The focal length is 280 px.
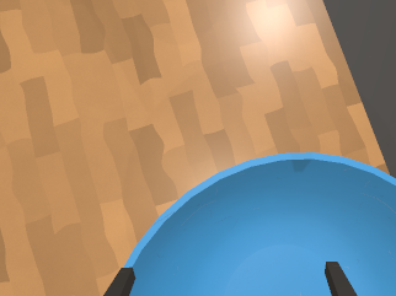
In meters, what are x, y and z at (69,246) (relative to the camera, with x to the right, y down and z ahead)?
(-0.068, 0.054, 0.166)

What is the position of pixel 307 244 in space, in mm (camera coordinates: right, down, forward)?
(65, 57, 152)

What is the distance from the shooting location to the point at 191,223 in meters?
0.13

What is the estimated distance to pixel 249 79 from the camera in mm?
171

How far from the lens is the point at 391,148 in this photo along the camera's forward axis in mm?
159

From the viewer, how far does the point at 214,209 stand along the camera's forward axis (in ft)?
0.45

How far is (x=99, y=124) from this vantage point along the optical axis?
0.17 metres

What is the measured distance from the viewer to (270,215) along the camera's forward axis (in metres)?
0.15

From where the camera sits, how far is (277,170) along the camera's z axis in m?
0.12

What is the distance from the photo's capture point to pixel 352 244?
14.5 cm

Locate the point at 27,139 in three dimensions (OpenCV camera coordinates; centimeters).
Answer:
(-9.4, -0.5, 17.5)

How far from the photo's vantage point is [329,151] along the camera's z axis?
162 millimetres
